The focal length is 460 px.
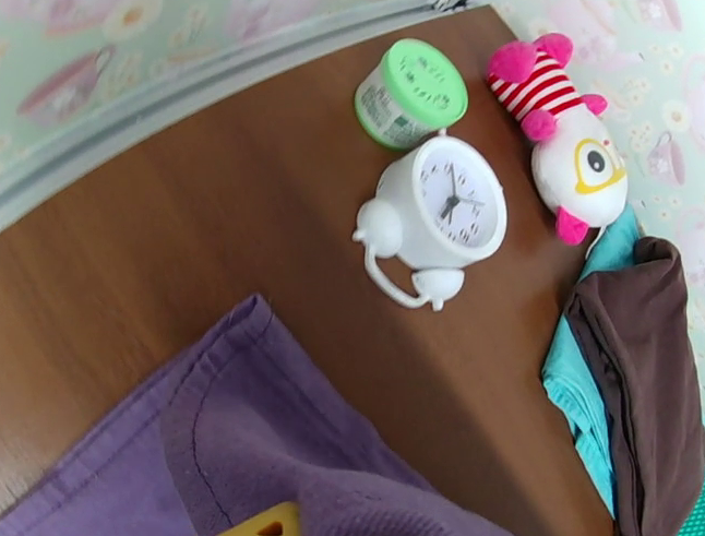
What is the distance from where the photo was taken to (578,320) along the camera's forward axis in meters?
0.363

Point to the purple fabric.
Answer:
(228,455)

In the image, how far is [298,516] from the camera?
74 millimetres

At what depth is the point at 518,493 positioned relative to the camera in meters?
0.315

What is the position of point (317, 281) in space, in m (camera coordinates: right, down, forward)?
(-0.021, 0.008, 0.268)

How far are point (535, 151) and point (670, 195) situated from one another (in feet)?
0.820

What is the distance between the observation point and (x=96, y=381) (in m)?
0.193

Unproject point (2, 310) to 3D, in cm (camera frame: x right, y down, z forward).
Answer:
(-17.1, 1.9, 17.5)

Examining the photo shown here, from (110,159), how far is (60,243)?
0.055m

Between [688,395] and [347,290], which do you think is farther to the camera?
[688,395]

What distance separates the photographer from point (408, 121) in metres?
0.290

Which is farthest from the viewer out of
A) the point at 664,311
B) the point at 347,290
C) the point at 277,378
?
the point at 664,311

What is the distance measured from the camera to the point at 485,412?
12.28 inches

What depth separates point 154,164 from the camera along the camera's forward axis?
234 mm

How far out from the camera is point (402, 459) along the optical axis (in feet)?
0.881

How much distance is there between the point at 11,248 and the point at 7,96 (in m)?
0.083

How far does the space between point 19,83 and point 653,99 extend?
1.925ft

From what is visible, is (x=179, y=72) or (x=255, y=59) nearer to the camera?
(x=179, y=72)
